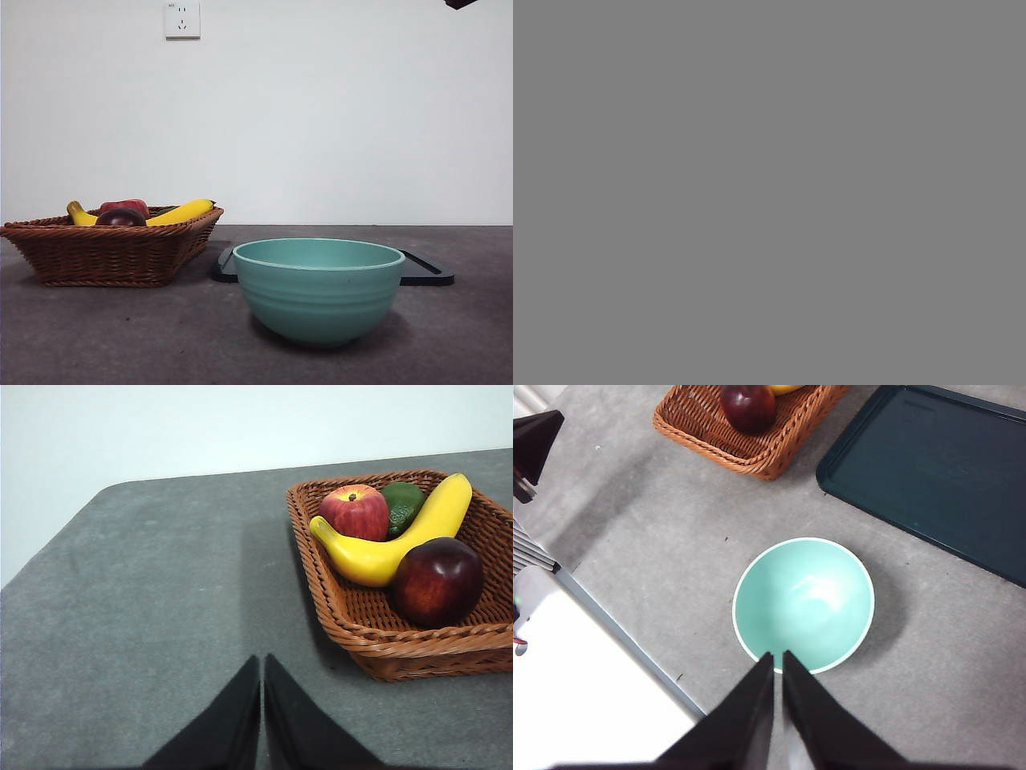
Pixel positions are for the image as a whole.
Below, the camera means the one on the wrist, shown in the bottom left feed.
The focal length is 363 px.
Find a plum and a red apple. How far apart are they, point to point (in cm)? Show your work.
Plum: pixel (436, 581), depth ~ 26.0 cm
Red apple: pixel (357, 513), depth ~ 33.5 cm
Gap in the image plane ~ 7.3 cm
Depth gap = 33.5 - 26.0 = 7.5 cm
Straight-line distance = sqrt(gap in the image plane**2 + depth gap**2) = sqrt(7.3**2 + 7.5**2) = 10.5 cm
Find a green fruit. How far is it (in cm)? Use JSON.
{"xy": [402, 505], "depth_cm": 38.0}
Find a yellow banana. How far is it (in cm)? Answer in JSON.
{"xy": [401, 538], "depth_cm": 32.5}
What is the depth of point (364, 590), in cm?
33.6
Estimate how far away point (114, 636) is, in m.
0.324
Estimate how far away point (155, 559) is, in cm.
43.9
